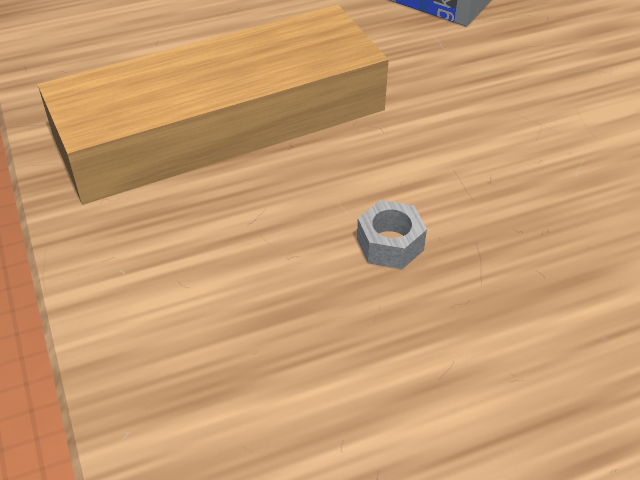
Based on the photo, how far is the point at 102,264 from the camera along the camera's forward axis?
224mm

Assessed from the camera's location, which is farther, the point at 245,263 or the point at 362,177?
the point at 362,177

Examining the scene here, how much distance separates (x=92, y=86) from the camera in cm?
24.5

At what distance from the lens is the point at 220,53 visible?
25.6 centimetres

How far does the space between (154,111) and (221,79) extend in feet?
0.076

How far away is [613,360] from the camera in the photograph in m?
0.204

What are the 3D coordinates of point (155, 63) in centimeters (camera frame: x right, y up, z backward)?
(-4.9, 5.3, -25.3)

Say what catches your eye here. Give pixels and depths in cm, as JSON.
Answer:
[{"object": "block", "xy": [212, 100], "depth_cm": 24.1}]

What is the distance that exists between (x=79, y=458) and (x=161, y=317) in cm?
4.1

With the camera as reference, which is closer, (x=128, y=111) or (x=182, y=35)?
(x=128, y=111)

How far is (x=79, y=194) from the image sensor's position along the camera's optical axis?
9.30 inches

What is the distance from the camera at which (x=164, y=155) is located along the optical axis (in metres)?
0.241

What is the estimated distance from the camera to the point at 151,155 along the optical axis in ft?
0.782

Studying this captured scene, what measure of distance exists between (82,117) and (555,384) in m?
0.144

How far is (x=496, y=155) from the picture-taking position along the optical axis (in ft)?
0.835

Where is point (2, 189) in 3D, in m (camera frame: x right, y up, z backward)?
(-0.605, 0.096, -1.608)

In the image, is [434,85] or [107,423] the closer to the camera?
[107,423]

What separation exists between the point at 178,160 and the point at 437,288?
0.274ft
